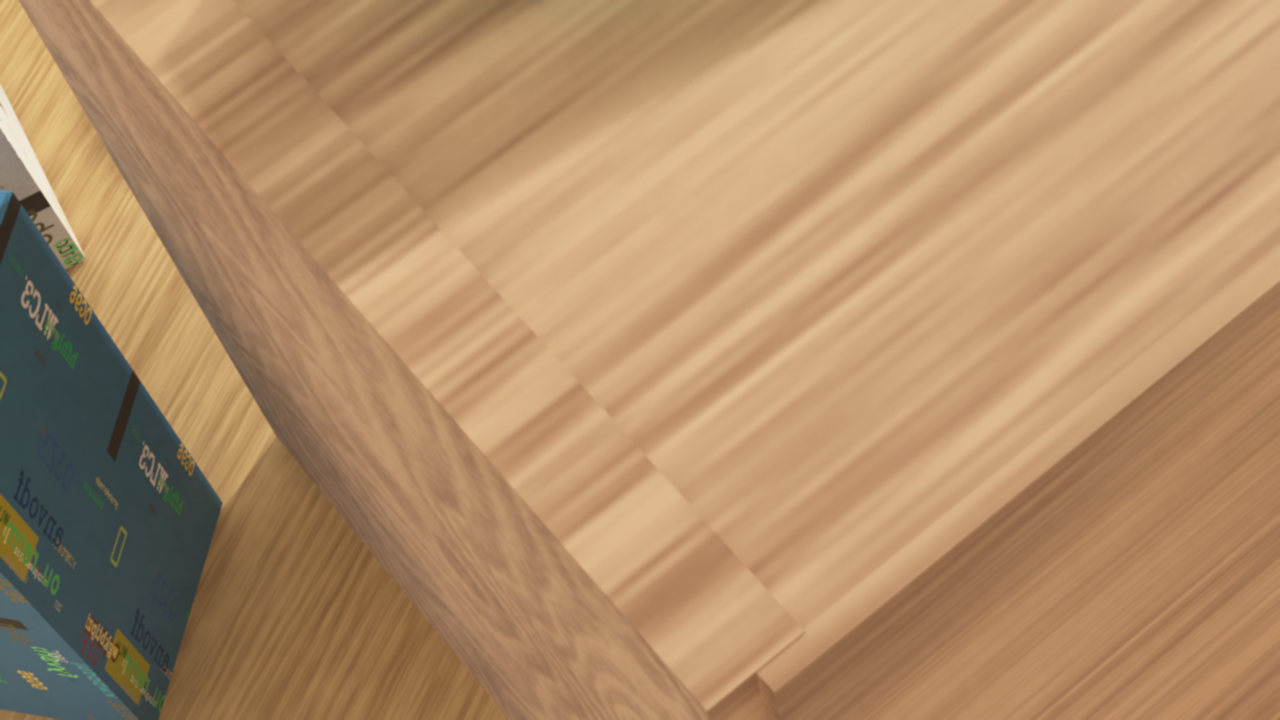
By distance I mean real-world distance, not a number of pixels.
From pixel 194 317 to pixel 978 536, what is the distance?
364 mm

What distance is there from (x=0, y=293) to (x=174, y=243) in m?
0.042

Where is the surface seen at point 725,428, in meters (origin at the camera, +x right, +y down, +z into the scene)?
(0.011, 0.009, 0.322)

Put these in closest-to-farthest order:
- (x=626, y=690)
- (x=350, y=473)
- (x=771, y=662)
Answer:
1. (x=771, y=662)
2. (x=626, y=690)
3. (x=350, y=473)

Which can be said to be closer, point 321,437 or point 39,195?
point 321,437

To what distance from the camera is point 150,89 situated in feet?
1.221

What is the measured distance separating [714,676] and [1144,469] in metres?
0.075

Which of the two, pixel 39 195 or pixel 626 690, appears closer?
pixel 626 690

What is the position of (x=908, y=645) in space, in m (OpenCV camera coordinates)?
(0.035, 0.038, 0.330)

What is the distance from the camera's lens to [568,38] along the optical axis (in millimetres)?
352

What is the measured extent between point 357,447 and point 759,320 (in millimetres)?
152

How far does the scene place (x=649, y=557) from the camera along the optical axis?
315 mm

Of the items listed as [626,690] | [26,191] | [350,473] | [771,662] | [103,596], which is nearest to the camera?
[771,662]

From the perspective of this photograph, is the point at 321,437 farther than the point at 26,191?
No

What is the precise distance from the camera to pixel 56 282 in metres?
0.505

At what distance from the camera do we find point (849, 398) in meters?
0.322

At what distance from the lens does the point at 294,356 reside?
452 mm

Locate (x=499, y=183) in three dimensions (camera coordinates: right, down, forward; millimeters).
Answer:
(-19, -24, 343)

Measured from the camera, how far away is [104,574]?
0.550 m

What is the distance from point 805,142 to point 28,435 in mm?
222

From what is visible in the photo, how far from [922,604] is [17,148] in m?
0.361

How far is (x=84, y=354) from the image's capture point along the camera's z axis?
0.524 metres

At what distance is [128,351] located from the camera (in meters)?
0.640
